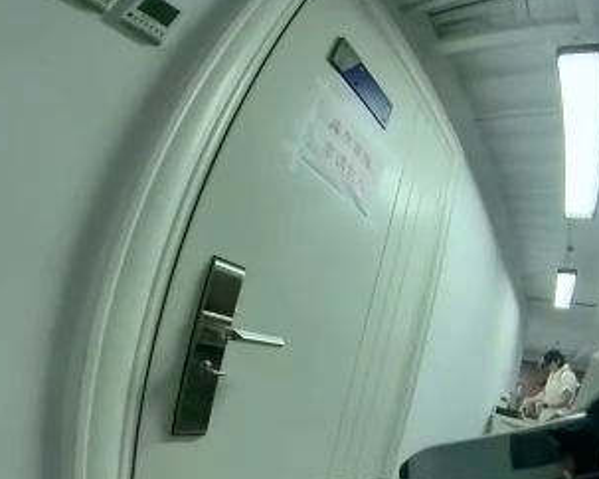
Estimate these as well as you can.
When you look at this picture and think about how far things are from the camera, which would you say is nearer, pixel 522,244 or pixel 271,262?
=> pixel 271,262
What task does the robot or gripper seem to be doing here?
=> It seems to be approaching a door, perhaps to open it.
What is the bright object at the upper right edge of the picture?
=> a ceiling light
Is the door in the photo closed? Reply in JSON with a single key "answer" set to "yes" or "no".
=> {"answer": "yes"}
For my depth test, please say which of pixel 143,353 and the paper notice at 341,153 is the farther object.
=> the paper notice at 341,153
